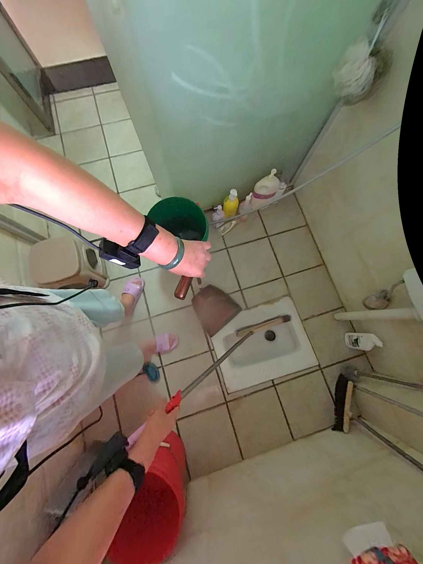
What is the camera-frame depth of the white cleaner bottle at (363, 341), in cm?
111.7
